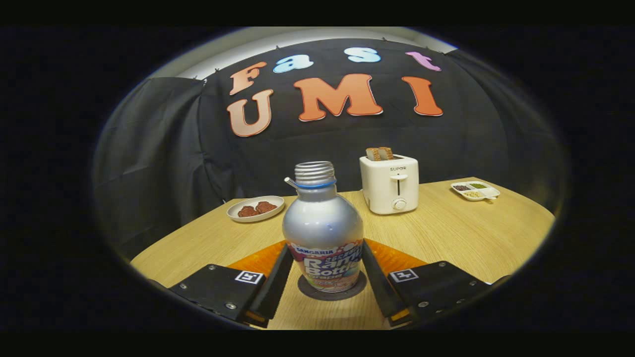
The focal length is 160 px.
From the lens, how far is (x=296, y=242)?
11.2 cm

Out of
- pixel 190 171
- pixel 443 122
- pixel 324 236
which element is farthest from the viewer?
pixel 190 171

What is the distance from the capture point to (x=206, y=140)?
82.3 centimetres

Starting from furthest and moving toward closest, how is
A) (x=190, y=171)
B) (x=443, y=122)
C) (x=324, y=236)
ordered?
(x=190, y=171) > (x=443, y=122) > (x=324, y=236)

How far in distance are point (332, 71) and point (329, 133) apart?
1.173 feet

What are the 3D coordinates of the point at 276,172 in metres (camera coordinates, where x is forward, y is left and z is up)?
(0.829, 0.233, 0.077)

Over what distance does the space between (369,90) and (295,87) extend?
340 mm

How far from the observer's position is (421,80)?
1.577ft

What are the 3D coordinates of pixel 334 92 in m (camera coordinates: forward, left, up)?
(0.610, -0.060, 0.465)

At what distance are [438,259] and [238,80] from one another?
1.195m

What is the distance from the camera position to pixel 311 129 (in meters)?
0.701

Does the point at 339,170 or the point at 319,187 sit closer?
the point at 319,187

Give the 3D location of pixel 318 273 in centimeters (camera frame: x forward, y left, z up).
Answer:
(11.9, 0.2, -8.7)

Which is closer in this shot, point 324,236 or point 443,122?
point 324,236

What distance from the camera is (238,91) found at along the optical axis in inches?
27.38

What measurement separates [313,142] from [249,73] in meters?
0.631

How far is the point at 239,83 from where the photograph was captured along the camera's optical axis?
0.672 meters

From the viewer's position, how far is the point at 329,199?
11.7 cm

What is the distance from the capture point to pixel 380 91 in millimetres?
564

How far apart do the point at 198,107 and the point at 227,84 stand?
29.1 cm

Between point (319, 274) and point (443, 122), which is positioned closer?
point (319, 274)

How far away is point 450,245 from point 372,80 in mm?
745

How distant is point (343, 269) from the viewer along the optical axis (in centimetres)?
11.8
